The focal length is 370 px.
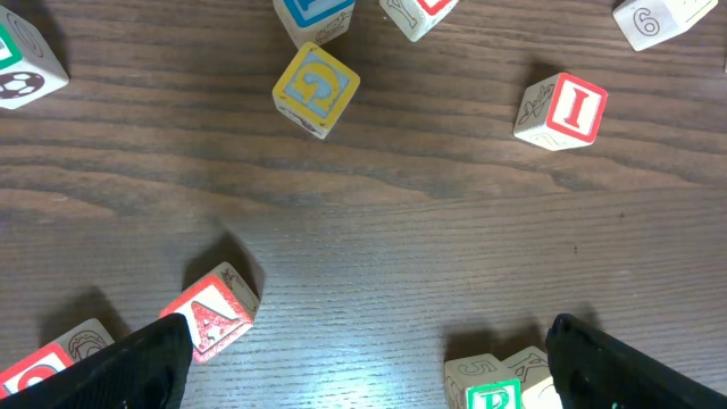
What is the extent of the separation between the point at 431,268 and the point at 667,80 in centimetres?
19.5

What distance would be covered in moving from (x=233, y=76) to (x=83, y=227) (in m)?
0.105

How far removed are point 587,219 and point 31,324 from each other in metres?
0.306

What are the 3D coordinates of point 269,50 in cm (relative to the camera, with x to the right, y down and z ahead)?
(-5.1, -8.0, 19.1)

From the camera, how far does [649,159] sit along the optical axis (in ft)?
0.764

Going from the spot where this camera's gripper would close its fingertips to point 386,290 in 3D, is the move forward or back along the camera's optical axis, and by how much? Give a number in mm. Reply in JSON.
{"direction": "forward", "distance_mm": 111}

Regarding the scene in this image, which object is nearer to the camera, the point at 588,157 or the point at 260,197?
the point at 260,197

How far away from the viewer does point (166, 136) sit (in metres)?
0.184

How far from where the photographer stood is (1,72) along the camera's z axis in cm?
14.6

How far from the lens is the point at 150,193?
18.4 cm

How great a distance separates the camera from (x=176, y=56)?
0.603ft

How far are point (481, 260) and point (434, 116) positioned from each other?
87 mm

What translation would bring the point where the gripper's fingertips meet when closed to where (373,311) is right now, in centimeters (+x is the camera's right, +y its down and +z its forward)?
(0.4, 2.6, 11.0)

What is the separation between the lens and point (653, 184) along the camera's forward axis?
23.4 centimetres

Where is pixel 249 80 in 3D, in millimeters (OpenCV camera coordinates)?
(-61, -65, 190)

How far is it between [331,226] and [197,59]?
10.9 cm

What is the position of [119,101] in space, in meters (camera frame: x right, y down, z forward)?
(-0.122, -0.051, 0.180)

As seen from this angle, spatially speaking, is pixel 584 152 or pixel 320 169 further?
pixel 584 152

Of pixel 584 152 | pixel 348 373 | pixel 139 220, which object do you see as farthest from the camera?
pixel 584 152

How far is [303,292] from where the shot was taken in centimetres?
19.8

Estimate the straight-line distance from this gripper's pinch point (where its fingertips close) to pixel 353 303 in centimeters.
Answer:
11.0

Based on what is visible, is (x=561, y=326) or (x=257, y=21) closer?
(x=561, y=326)

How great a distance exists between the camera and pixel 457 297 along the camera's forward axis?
214 millimetres

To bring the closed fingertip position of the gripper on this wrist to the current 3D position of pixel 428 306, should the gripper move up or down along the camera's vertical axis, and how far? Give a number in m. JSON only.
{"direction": "down", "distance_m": 0.024}

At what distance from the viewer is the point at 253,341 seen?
19.5cm

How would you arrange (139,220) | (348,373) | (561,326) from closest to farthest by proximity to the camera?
(561,326)
(139,220)
(348,373)

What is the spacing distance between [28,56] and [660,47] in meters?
0.338
